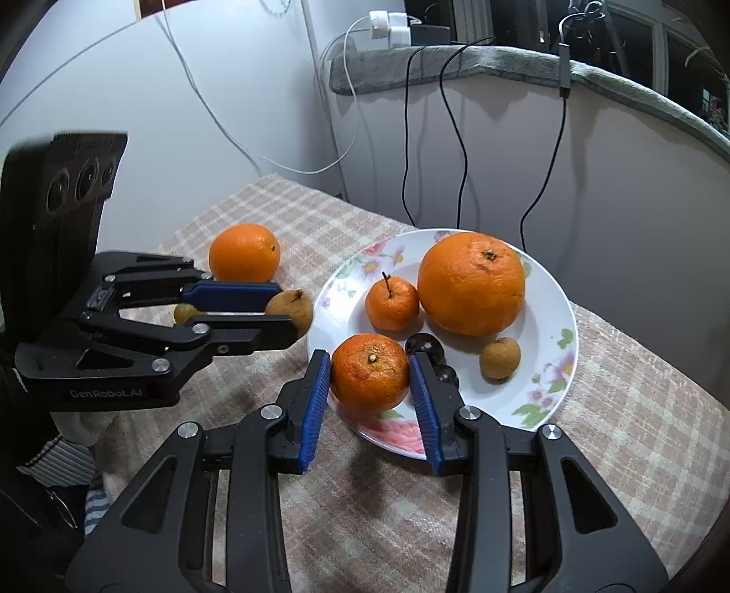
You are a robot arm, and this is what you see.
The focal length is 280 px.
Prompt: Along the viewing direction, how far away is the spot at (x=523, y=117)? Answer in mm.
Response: Approximately 264 mm.

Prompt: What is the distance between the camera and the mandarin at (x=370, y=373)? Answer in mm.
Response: Approximately 111 mm.

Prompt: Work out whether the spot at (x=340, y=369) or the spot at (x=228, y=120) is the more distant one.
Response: The spot at (x=228, y=120).

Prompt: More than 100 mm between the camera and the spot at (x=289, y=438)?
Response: Nope.

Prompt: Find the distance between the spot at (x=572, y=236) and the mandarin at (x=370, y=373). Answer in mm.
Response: Approximately 363 mm.

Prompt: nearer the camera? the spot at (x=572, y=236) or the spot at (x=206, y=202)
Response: The spot at (x=572, y=236).

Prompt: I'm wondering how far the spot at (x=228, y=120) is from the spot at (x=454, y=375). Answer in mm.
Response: Approximately 498 mm.

